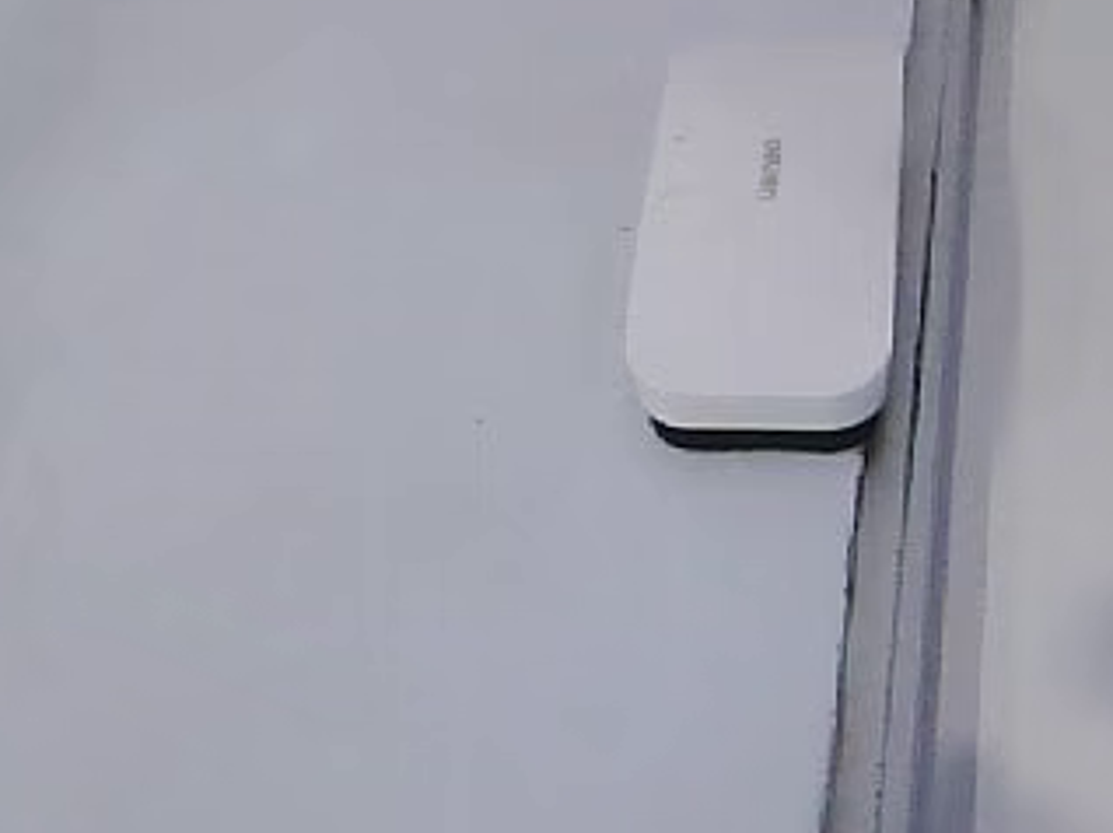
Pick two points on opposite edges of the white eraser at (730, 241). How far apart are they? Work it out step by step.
Actual size ≈ 6.1 cm
Edge pixels: (639, 237), (894, 250)
Apparent size = √((894 - 639)² + (250 - 237)²) = 255 px
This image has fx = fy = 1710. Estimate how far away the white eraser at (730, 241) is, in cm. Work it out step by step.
Depth = focal length × actual size / apparent size = 1710 × 6.1 / 255 = 40.9 cm
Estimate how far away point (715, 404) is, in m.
0.386
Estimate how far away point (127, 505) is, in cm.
40.7
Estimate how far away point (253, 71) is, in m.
0.504
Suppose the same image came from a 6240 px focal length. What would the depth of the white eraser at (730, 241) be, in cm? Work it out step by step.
Depth = focal length × actual size / apparent size = 6240 × 6.1 / 255 = 149.3 cm
